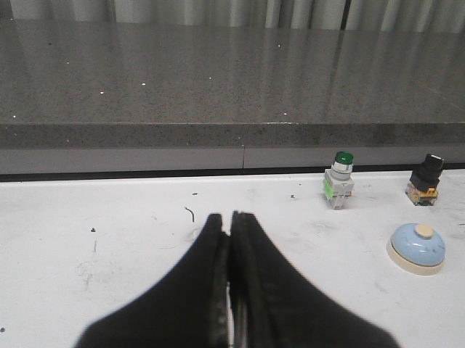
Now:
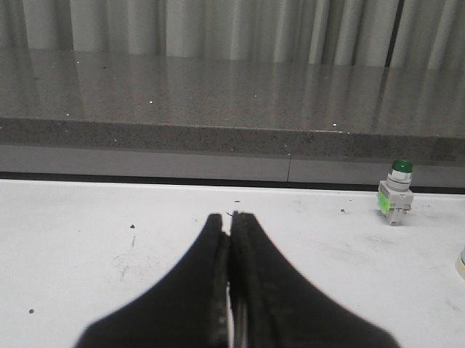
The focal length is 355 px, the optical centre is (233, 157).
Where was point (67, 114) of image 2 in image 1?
[14, 115]
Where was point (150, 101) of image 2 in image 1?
[101, 92]
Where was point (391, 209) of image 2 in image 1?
[334, 196]
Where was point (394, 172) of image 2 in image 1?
[336, 164]
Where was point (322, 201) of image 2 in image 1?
[275, 187]
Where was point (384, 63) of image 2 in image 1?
[340, 24]
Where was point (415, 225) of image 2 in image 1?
[355, 208]
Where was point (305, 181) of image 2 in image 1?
[259, 167]
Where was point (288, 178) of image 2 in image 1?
[243, 165]
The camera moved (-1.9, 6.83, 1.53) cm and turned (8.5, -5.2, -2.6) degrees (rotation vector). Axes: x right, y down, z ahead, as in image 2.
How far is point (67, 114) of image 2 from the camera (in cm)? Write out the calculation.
Same point in image 1: (14, 115)
Lens distortion: small
With the camera's turn undone = (14, 115) rotated by (-8.5, 5.2, 2.6) degrees = (59, 160)
Parallax in y = 160 − 114 = 46 px
Pixels from centre = 160 − 157 = 3 px
Depth = (focal length × move down − pixels from centre × move ahead) / parallax = (355 × 6.83 − 3 × 1.53) / 46 = (2424.65 − 4.59) / 46 = 2420.06 / 46 = 52.6 cm
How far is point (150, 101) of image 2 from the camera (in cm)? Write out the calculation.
Same point in image 1: (101, 92)
Lens distortion: small
With the camera's turn undone = (101, 92) rotated by (-8.5, 5.2, 2.6) degrees = (140, 142)
Parallax in y = 142 − 101 = 41 px
Pixels from centre = 142 − 157 = -15 px
Depth = (focal length × move down − pixels from centre × move ahead) / parallax = (355 × 6.83 − (-15) × 1.53) / 41 = (2424.65 − (-22.95)) / 41 = 2447.6 / 41 = 59.7 cm
